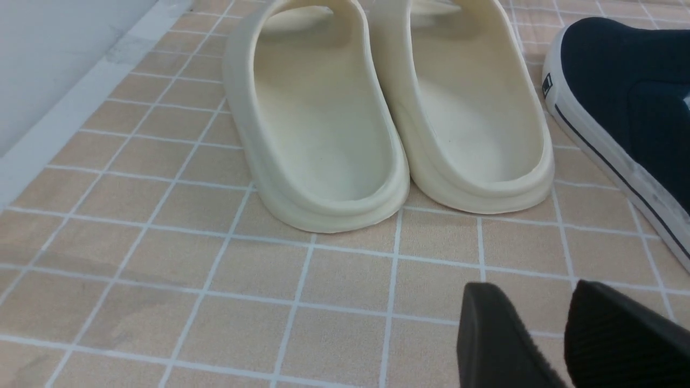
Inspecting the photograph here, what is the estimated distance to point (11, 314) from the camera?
0.238 metres

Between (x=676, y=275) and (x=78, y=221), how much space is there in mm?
337

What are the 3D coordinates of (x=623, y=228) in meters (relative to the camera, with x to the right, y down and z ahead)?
(0.165, 0.017, 0.292)

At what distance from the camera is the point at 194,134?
34.5 cm

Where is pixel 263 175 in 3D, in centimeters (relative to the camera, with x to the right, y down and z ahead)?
(-4.9, -1.4, 28.4)

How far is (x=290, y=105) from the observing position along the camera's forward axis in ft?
1.124

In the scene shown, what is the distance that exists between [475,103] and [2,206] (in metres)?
0.312

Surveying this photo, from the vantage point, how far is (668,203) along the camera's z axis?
0.279 m

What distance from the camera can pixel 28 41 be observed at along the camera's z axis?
0.417 m

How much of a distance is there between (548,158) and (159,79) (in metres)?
0.302

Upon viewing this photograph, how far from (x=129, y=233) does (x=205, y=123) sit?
111 millimetres

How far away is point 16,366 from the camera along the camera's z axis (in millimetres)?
219

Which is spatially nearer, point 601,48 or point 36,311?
point 36,311

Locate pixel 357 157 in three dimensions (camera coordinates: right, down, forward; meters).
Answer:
(0.006, -0.026, 0.299)

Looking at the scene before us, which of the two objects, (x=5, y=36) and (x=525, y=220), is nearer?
(x=525, y=220)

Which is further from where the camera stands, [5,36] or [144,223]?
[5,36]

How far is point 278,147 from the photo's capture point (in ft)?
0.966

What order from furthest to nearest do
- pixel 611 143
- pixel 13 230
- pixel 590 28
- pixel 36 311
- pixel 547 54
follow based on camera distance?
pixel 547 54, pixel 590 28, pixel 611 143, pixel 13 230, pixel 36 311

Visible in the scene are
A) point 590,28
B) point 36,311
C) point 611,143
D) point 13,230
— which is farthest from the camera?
point 590,28

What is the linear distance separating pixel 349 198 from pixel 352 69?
11.5cm

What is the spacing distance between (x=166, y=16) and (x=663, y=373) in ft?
1.656

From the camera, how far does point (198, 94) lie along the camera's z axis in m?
0.383

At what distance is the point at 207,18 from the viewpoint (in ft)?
1.574
